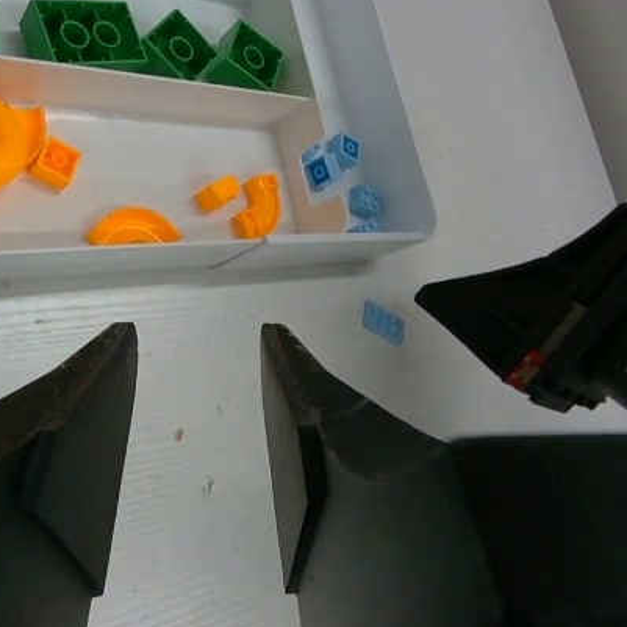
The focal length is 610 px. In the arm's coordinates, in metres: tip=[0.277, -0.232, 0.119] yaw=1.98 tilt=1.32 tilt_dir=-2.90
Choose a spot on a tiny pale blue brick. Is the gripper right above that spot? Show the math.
Tiny pale blue brick: at (322, 172)
Where the gripper would land: (48, 402)
Offset right in the picture: about 0.141 m
Offset up in the picture: about 0.143 m
Picture right, in the arm's axes = (cos(yaw), sin(yaw)) = (cos(1.98), sin(1.98)) = (-0.398, 0.917)
Picture up, in the arm's axes = (-sin(yaw), cos(yaw)) = (-0.917, -0.398)
Move = offset right * picture right + offset up * picture up = 0.141 * (-0.398, 0.917) + 0.143 * (-0.917, -0.398) = (-0.187, 0.072) m
New position = tip + move = (0.277, -0.232) + (-0.187, 0.072) = (0.090, -0.160) m
Length of the move = sqrt((-0.187)^2 + 0.072^2) = 0.200 m
Lined up (within 0.02 m)? 0.200 >= 0.02, so no
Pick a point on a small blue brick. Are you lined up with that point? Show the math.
Small blue brick: at (380, 321)
Where the gripper would land: (48, 402)
Offset right in the picture: about 0.192 m
Offset up in the picture: about 0.065 m
Picture right, in the arm's axes = (cos(yaw), sin(yaw)) = (cos(1.98), sin(1.98)) = (-0.398, 0.917)
Picture up, in the arm's axes = (-sin(yaw), cos(yaw)) = (-0.917, -0.398)
Move = offset right * picture right + offset up * picture up = 0.192 * (-0.398, 0.917) + 0.065 * (-0.917, -0.398) = (-0.136, 0.150) m
New position = tip + move = (0.277, -0.232) + (-0.136, 0.150) = (0.141, -0.082) m
Length of the move = sqrt((-0.136)^2 + 0.150^2) = 0.202 m
Lined up (within 0.02 m)? 0.202 >= 0.02, so no
